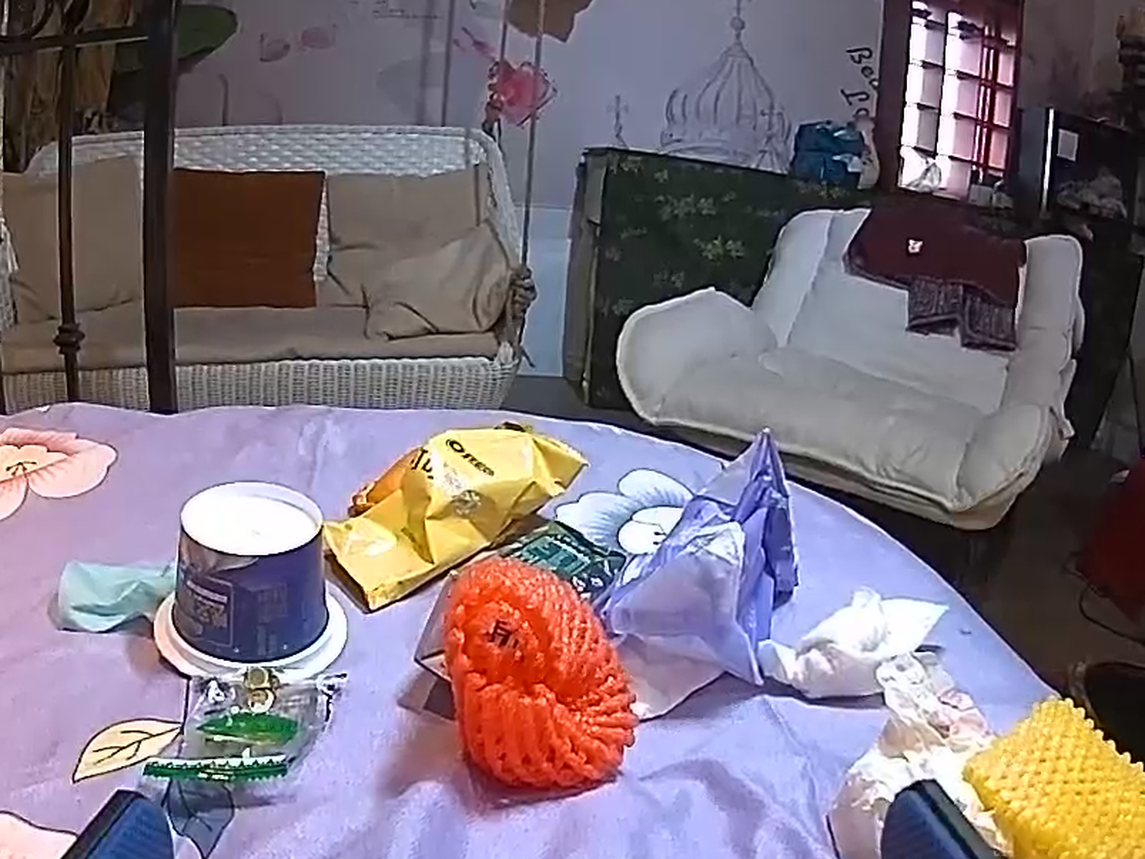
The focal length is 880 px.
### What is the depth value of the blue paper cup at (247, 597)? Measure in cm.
Approximately 35.0 cm.

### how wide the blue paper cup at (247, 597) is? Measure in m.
Approximately 0.064 m.

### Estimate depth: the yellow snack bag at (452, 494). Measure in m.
Approximately 0.455 m.

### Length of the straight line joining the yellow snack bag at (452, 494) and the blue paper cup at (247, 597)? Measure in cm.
Approximately 13.9 cm.

